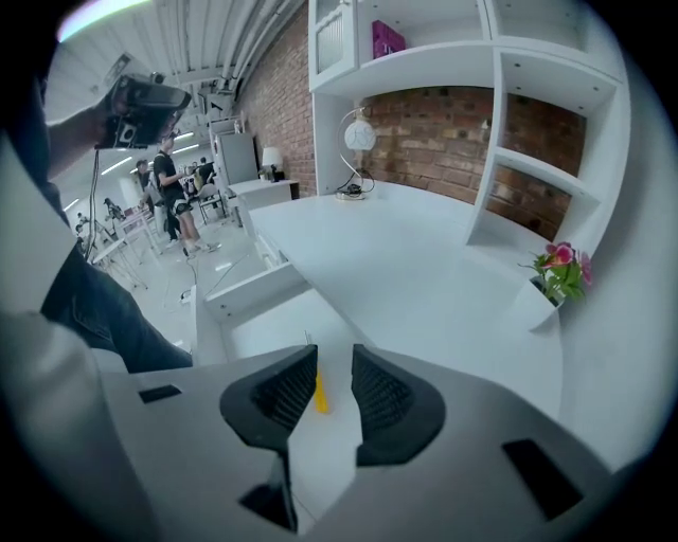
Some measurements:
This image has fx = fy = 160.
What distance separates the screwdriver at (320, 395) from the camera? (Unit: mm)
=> about 236 mm
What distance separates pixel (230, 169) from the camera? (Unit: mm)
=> about 1948 mm
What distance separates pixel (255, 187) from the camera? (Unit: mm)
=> about 1395 mm
